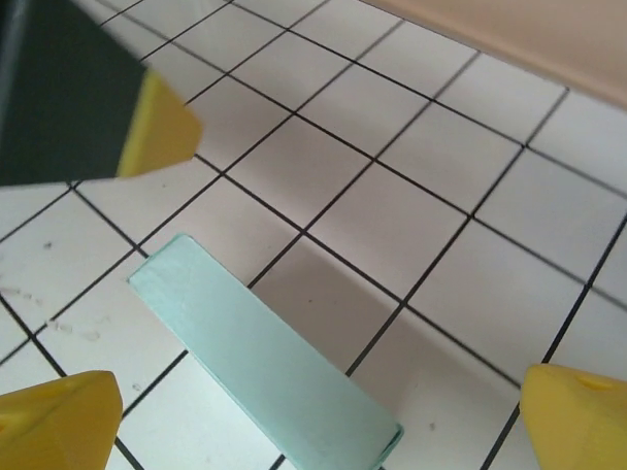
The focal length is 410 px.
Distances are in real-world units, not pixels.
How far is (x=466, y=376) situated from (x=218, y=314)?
18.0 cm

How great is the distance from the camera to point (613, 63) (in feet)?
1.319

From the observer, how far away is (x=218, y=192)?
1.204 ft

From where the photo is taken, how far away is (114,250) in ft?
1.115

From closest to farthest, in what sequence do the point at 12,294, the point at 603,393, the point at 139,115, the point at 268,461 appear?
the point at 603,393 < the point at 139,115 < the point at 268,461 < the point at 12,294

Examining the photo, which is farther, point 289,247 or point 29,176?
point 289,247

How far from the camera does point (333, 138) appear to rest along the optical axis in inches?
15.52

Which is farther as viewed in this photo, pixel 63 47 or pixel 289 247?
pixel 289 247

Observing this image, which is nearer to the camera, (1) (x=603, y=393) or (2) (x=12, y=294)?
(1) (x=603, y=393)

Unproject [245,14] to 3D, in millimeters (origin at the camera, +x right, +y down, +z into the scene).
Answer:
(-84, -274, 505)

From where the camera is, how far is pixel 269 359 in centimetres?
18.8

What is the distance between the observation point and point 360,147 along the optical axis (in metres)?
0.387

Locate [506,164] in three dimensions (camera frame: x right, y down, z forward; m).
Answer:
(0.175, -0.064, 0.370)

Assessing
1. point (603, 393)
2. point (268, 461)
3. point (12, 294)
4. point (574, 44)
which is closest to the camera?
point (603, 393)

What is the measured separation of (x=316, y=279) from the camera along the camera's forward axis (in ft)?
1.049

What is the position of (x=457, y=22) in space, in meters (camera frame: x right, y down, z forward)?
(0.168, -0.248, 0.475)

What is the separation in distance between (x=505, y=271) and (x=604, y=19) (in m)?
0.272

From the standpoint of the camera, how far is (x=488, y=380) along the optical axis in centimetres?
27.6

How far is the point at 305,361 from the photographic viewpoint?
18.6 centimetres

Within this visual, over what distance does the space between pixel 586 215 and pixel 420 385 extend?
0.672ft

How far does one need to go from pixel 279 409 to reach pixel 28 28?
0.520 feet

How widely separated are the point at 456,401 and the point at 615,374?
111mm
